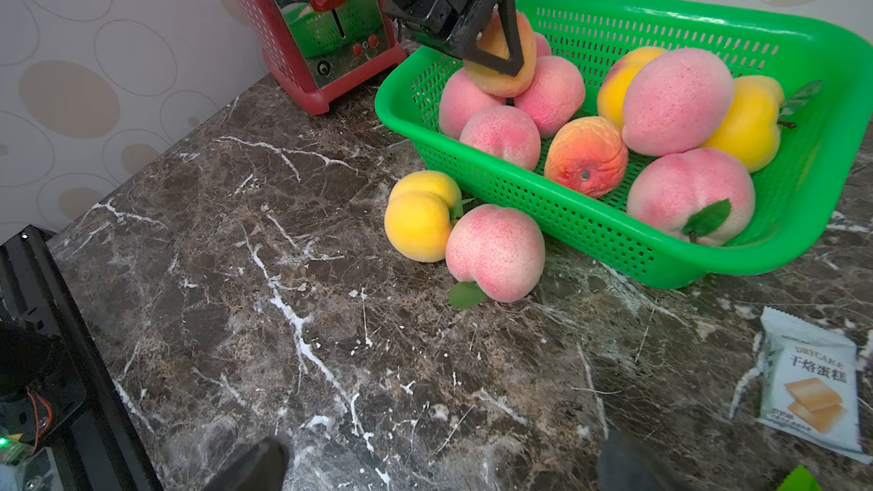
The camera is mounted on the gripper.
camera fixed. does the snack packets at (812,384) move left or right to get centred horizontally? Answer: left
Answer right or left: which side of the pink peaches at (502,134) is the gripper on in the image? Answer: left
Going by the picture alone, is the snack packets at (812,384) up or down from the pink peaches at (502,134)? One word. Answer: down
